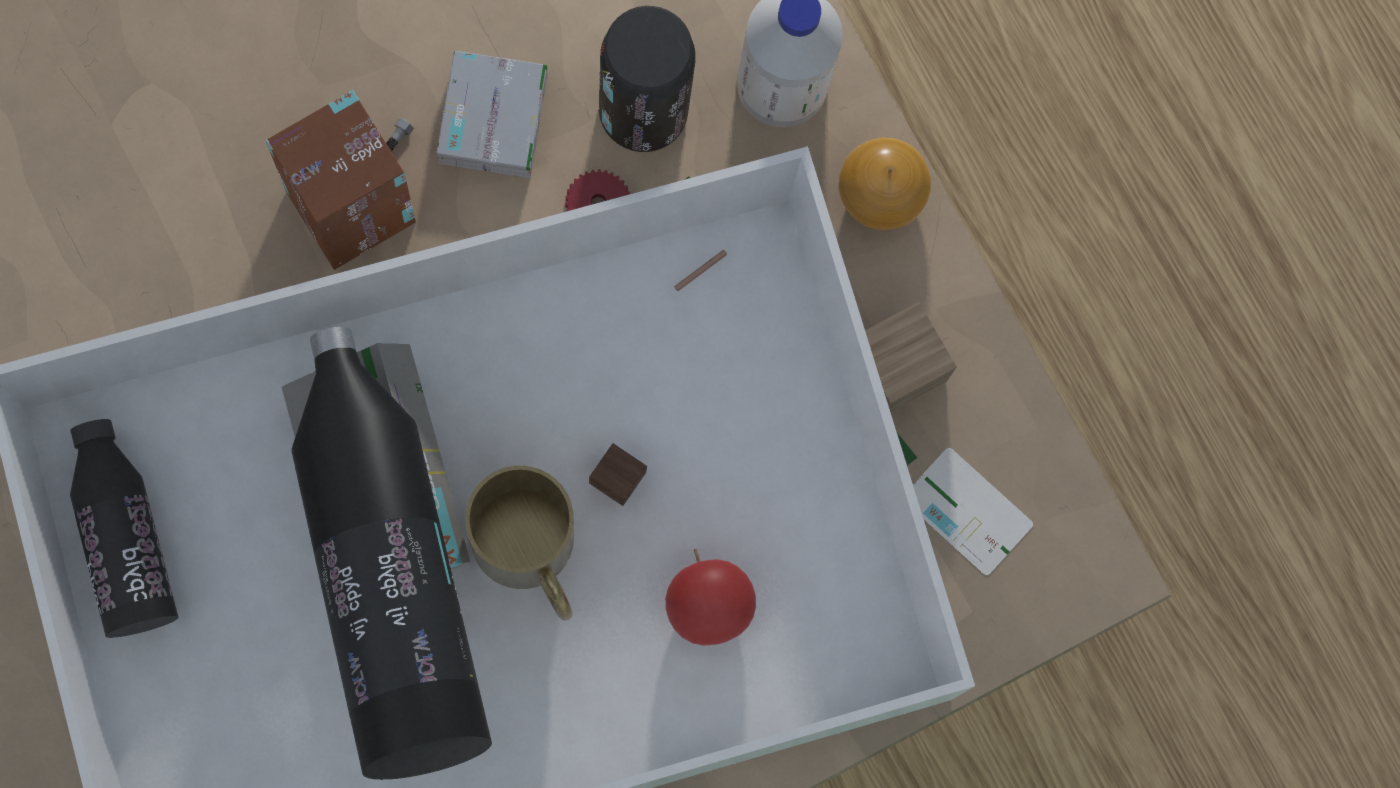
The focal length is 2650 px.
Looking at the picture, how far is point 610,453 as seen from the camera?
1930 millimetres

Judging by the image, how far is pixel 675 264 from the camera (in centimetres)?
199.1

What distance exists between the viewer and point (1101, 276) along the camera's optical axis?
2.70 m

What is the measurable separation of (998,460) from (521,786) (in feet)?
1.40

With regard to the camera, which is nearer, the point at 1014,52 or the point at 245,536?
the point at 245,536

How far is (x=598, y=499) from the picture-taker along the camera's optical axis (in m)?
1.95

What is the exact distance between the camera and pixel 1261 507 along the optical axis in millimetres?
2657

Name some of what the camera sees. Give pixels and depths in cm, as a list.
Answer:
- bottle (788,60): 189.4 cm
- mug (522,531): 194.3 cm

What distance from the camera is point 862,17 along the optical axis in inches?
107.80

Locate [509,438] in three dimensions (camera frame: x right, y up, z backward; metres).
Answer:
(-0.141, -0.033, -1.960)

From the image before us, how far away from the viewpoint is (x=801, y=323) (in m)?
1.99

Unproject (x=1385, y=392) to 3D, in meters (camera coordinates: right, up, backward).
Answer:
(0.695, 0.002, -2.686)

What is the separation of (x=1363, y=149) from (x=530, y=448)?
115.9 cm

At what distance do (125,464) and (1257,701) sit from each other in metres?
1.23

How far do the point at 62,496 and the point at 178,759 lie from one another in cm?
21.1

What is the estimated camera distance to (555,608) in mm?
1904

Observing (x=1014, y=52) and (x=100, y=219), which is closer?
(x=100, y=219)
